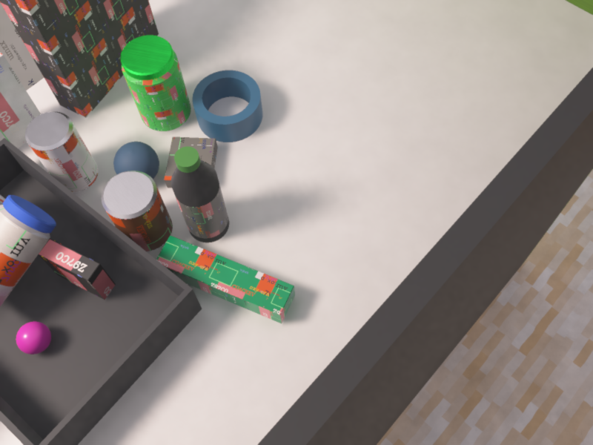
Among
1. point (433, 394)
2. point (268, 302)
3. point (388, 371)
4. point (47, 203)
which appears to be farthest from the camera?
point (433, 394)

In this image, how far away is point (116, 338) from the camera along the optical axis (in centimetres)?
84.6

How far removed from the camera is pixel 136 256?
857 millimetres

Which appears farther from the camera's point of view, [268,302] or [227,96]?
[227,96]

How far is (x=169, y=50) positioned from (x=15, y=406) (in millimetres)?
526

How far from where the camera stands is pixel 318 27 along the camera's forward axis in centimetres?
109.9

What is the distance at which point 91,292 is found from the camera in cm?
87.2

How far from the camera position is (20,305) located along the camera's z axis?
87.1 cm

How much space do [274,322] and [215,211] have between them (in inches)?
6.72

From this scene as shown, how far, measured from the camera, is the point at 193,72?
1060 millimetres

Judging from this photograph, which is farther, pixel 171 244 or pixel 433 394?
pixel 433 394

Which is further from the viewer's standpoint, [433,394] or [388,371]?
[433,394]

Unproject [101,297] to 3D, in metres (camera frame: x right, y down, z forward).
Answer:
(-0.268, 0.103, 0.861)

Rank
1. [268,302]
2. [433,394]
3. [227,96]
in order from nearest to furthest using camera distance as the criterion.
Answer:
[268,302]
[227,96]
[433,394]

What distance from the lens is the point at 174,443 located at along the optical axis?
0.784m

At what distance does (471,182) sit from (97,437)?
63.3cm

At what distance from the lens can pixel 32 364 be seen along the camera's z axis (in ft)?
2.730

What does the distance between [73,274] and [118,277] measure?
0.078 metres

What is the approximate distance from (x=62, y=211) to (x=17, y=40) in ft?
2.011

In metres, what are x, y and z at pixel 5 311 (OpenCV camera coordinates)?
(-0.404, 0.124, 0.867)

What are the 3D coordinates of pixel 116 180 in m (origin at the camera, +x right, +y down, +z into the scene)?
(-0.240, -0.056, 0.835)

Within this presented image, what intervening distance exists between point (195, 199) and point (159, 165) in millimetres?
205

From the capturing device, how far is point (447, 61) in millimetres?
1055
